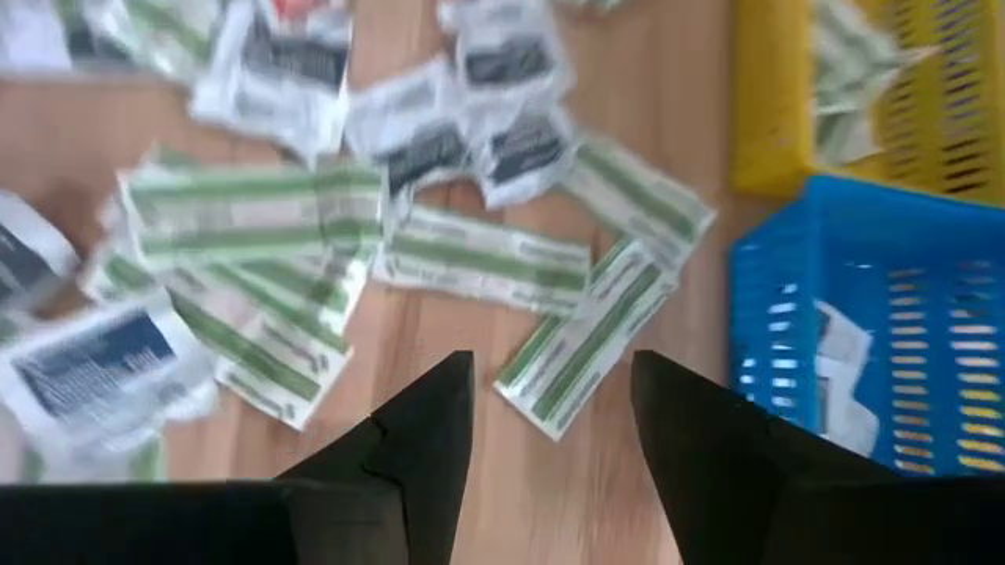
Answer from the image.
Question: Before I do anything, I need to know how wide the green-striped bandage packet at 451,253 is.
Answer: 1.2 inches

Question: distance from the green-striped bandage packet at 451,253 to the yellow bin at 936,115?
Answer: 9.6 inches

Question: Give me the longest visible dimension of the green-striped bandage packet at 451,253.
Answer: 3.2 inches

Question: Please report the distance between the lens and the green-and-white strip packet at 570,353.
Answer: 8.2 inches

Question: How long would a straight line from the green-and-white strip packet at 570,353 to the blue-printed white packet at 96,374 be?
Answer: 6.4 inches

